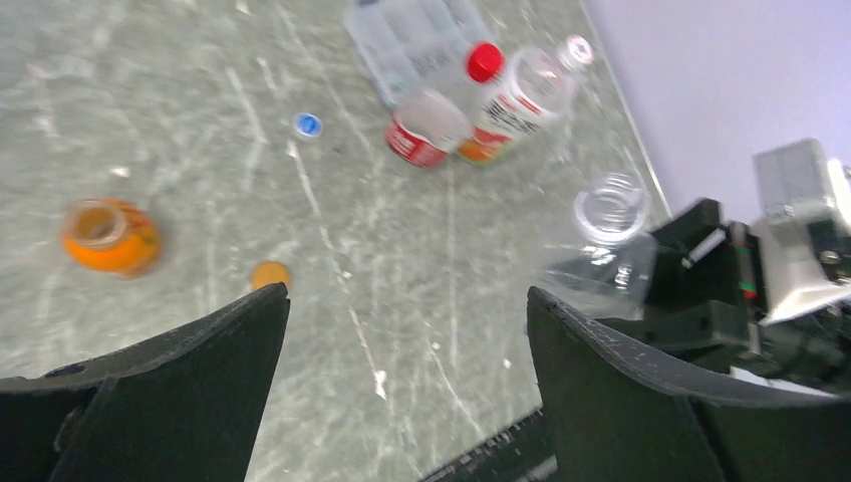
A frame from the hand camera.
- After mirroring the image left-to-right, is the squat orange bottle at x=108, y=236 on the right or left side?
- Right.
- After rotating the image a quarter turn to the left, would the squat orange bottle at x=108, y=236 sit above or below the white-labelled bottle at x=517, y=101?
- Below.
- For a time-of-flight sensor at the lens, would the squat orange bottle at x=108, y=236 or the blue cap at x=307, y=125 return its echo later? Answer the blue cap at x=307, y=125 or the squat orange bottle at x=108, y=236.
- The blue cap.
- Measuring the red cap at x=484, y=61's sideways offset from the gripper along the camera's left-to-right axis, is it positive or negative?
- Positive.
